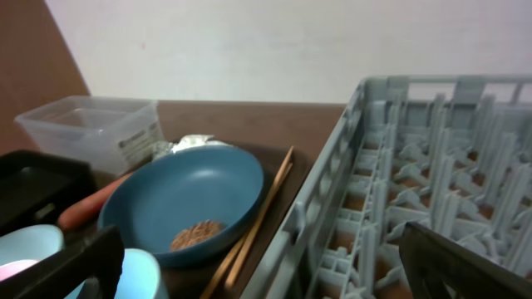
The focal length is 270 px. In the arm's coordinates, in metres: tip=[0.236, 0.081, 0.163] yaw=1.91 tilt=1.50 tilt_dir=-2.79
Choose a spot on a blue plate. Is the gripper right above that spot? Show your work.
Blue plate: at (198, 186)
Spot straight below the gripper: below the image
Error right in the image ≈ -0.130 m
Error up in the image ≈ 0.263 m
Image right, in the arm's axes = (cos(yaw), sin(yaw)) = (cos(1.91), sin(1.91)) = (-0.333, 0.943)
Image up, in the arm's axes = (-sin(yaw), cos(yaw)) = (-0.943, -0.333)
Move = error right · image right + error up · image up = -0.130 · (-0.333, 0.943) + 0.263 · (-0.943, -0.333) = (-0.205, -0.210) m
Goal = tip + move = (0.236, 0.081) + (-0.205, -0.210) = (0.031, -0.129) m
Distance to move = √((-0.205)² + (-0.210)²) = 0.293 m
Lined up (within 0.02 m)? 0.293 ≥ 0.02, so no
